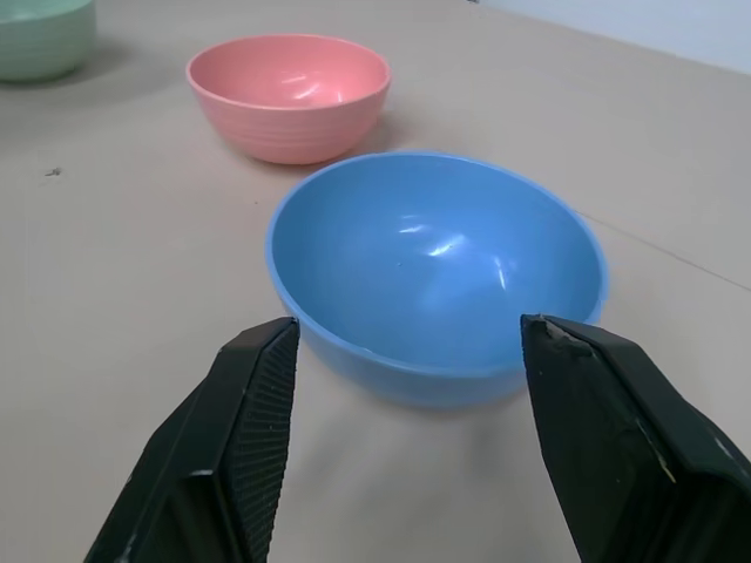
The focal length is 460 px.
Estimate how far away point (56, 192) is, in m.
0.29
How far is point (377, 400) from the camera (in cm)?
19.9
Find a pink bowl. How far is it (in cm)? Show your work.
Pixel: (285, 122)
Opposite edges: (198, 99), (384, 99)
Size in pixels = 384 - 198 = 186 px
True size ~ 11.6 cm
Depth = focal length * true size / size in pixels = 460 * 11.6 / 186 = 28.7 cm
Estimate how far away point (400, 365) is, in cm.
14.3
